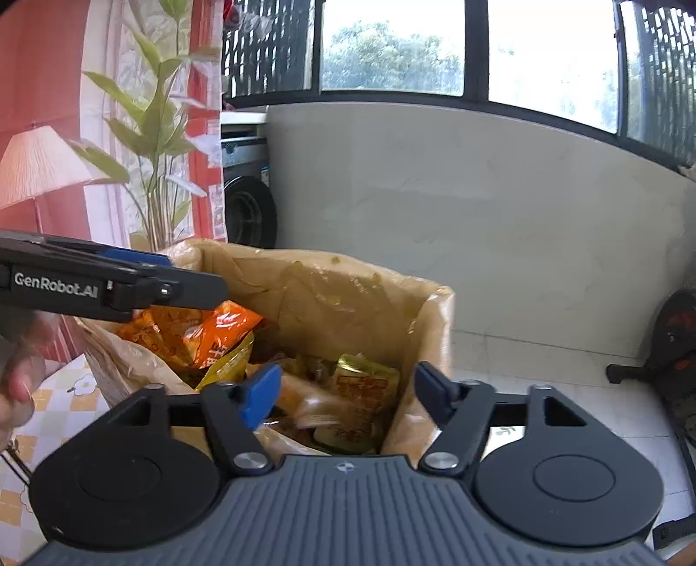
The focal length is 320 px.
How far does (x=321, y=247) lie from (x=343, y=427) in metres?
1.279

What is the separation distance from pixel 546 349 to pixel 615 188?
2.636 feet

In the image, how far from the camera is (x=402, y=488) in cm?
4.9

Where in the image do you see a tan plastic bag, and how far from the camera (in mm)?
(348, 296), 311 mm

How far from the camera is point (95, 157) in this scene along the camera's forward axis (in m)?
0.426

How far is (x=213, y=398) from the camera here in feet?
0.263

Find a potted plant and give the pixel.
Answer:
[152, 139]

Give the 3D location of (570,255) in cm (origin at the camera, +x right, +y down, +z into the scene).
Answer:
(94.4, -14.2, 113.5)

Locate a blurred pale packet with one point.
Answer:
(313, 409)

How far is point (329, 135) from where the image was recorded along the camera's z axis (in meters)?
1.266

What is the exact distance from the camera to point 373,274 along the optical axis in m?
0.298

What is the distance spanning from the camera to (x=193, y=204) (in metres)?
0.699

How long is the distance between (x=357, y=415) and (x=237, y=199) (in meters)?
1.128

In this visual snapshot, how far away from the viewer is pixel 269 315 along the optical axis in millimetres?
356

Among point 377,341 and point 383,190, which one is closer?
point 377,341

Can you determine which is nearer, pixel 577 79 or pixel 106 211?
pixel 106 211

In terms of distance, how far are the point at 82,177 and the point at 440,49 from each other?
1.388m

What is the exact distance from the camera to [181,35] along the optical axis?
48.1cm

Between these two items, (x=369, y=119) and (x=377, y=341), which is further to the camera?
(x=369, y=119)

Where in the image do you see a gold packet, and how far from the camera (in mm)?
(366, 379), 277 mm

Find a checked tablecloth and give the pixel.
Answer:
(52,405)

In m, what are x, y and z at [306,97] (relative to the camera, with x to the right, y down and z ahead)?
(-0.195, -0.896, 1.317)
